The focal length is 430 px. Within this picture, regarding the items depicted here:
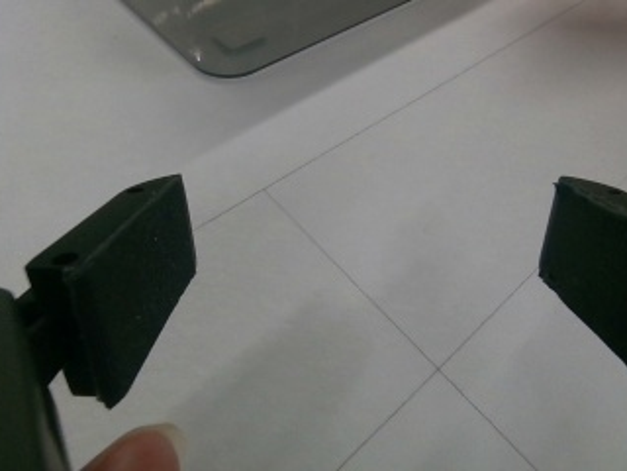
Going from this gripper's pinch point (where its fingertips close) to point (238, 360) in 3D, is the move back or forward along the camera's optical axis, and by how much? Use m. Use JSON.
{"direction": "forward", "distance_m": 0.026}

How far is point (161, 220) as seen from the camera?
88 millimetres

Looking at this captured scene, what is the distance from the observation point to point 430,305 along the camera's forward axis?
14.4 cm

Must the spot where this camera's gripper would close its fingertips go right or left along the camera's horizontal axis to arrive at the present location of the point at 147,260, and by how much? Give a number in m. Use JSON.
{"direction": "left", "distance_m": 0.043}

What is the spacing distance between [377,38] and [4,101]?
0.181m

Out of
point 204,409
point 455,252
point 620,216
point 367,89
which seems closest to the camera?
point 620,216

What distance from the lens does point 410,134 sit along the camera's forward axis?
190 millimetres

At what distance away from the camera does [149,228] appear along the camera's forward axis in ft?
0.273

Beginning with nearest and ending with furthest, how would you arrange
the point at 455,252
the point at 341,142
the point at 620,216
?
1. the point at 620,216
2. the point at 455,252
3. the point at 341,142

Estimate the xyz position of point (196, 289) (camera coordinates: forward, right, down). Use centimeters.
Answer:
(14.7, -3.9, 1.8)

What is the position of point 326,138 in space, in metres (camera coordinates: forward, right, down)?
(0.188, 0.006, -0.043)

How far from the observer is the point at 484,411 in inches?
4.94

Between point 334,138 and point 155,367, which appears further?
point 334,138

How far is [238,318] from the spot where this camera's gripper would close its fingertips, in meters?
0.059

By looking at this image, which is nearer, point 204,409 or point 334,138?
point 204,409

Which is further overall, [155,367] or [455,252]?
[455,252]

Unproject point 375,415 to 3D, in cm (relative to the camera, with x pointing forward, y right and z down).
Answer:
(12.5, 1.8, 5.3)

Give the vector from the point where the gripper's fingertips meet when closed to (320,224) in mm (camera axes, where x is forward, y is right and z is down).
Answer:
(55, -8, 0)

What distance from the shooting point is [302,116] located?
7.66 inches

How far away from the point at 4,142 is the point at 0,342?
0.161 m

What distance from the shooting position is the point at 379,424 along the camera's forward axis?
0.123 meters

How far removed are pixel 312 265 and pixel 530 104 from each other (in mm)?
142

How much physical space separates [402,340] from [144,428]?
80mm

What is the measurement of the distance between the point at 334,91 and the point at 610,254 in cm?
15.6

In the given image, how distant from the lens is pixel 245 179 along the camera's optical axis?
17.4cm

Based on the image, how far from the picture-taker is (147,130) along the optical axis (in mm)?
188

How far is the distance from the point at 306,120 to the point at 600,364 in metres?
0.148
